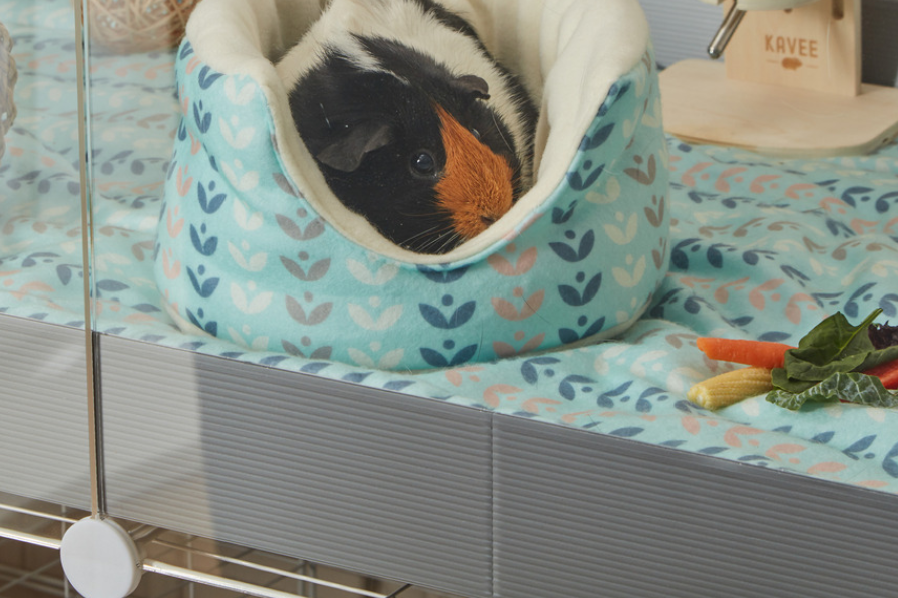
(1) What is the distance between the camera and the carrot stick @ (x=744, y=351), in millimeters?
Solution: approximately 1063 millimeters
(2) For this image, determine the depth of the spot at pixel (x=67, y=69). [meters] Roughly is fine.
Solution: approximately 1.07 meters
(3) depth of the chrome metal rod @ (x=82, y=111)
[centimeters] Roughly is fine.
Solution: approximately 107 centimeters
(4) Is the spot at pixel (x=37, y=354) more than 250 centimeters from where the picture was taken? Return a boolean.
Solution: false
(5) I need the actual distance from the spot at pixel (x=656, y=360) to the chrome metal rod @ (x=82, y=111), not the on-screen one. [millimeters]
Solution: approximately 317 millimeters
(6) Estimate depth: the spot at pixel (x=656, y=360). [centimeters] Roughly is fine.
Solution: approximately 107 centimeters
